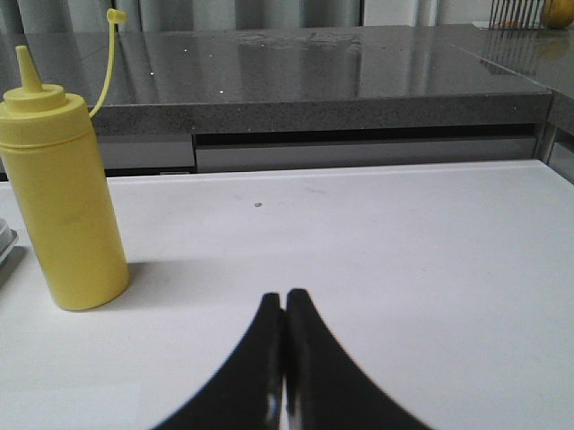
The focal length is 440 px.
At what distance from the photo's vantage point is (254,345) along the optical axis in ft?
0.279

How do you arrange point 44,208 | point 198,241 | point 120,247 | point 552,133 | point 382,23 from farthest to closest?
point 382,23, point 552,133, point 198,241, point 120,247, point 44,208

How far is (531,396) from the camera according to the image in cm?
28.6

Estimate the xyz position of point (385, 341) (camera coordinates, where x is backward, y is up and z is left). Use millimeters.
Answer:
(-329, -102, -75)

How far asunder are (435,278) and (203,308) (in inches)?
7.99

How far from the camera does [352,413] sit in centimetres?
6.4

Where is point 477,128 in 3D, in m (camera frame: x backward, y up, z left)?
(-0.599, 0.103, -0.260)

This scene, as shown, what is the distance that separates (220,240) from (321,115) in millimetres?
210

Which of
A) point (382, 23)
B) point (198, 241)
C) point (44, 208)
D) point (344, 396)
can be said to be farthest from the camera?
point (382, 23)

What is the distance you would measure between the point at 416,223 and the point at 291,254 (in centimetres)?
14.4

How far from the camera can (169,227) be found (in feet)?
1.562

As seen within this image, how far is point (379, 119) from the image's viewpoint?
555mm

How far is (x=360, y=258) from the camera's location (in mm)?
419

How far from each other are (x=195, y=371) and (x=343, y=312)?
0.404ft

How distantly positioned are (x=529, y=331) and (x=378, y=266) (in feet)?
0.419

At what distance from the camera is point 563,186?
536 mm

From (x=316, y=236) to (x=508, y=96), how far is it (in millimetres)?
309

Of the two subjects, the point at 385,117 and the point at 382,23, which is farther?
the point at 382,23

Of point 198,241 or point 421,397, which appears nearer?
point 421,397

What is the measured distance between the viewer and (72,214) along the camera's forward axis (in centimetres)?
32.4

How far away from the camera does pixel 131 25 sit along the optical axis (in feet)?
3.493

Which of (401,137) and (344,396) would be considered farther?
(401,137)

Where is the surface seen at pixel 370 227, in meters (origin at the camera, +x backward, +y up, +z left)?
(-0.465, -0.025, -0.091)
